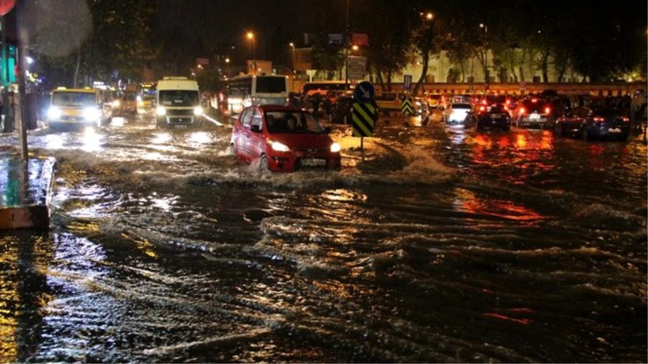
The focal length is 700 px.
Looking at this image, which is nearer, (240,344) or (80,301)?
(240,344)

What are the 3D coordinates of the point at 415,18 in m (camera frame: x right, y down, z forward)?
(7.50, -13.44, 57.47)

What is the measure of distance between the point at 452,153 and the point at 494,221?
38.1ft

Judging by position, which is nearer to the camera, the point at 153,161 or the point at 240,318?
the point at 240,318

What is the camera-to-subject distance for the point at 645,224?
34.0 feet

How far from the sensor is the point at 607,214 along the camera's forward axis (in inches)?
434

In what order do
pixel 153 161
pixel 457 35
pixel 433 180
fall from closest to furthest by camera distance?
pixel 433 180 < pixel 153 161 < pixel 457 35

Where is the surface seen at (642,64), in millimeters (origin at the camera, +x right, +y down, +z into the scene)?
(31952, -11742, 70312)

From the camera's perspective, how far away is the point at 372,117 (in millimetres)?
18688

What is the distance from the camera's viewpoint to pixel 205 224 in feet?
33.2

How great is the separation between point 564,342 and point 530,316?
2.12ft

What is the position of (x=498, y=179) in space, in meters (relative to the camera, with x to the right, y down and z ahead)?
(3.94, -0.06, 15.79)

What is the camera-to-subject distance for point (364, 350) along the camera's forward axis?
5.26 metres

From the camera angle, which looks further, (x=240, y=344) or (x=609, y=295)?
(x=609, y=295)

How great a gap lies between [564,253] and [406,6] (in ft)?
168

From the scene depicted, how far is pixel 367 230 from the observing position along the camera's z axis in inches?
384

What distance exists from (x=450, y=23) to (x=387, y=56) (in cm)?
593

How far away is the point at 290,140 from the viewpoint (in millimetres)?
14961

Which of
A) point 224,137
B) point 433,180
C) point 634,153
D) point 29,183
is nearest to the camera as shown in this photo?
point 29,183

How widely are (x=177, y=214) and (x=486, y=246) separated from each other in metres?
4.83

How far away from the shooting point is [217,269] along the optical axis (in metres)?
7.65

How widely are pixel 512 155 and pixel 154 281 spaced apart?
16431mm

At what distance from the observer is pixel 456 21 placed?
58781 mm
